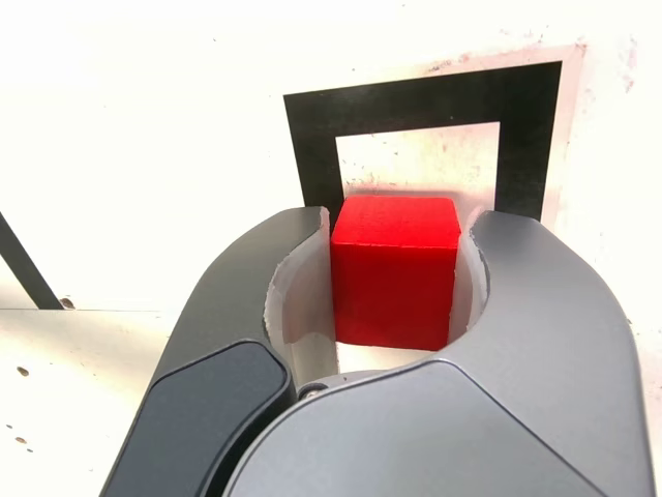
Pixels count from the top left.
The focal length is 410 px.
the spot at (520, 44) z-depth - 13 cm.
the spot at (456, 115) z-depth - 15 cm.
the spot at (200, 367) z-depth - 7 cm.
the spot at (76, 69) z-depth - 16 cm.
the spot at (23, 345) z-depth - 28 cm.
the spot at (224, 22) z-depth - 15 cm.
